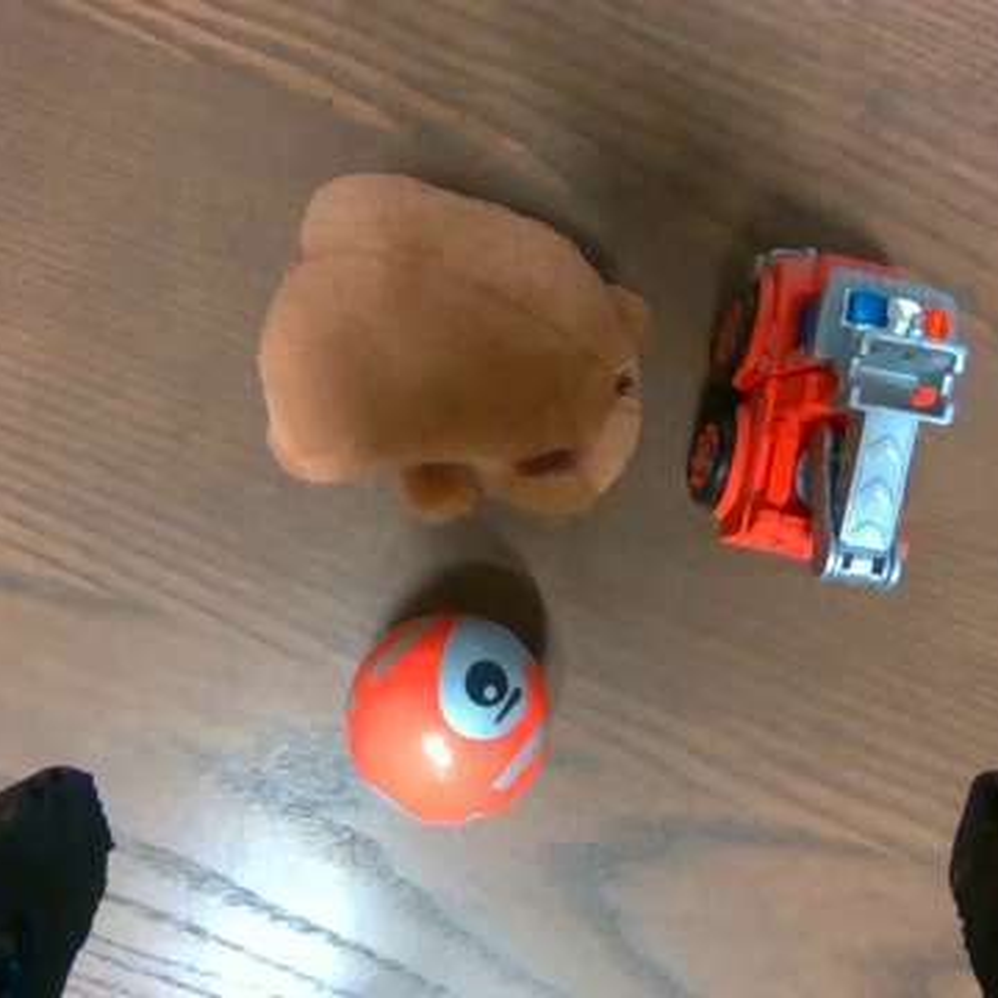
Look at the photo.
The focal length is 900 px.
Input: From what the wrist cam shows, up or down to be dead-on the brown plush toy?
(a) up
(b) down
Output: (a) up
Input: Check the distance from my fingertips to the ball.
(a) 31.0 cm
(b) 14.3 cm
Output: (b) 14.3 cm
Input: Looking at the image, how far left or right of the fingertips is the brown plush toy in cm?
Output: 1.5 cm to the left
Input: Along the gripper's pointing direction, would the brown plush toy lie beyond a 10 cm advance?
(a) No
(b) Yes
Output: (b) Yes
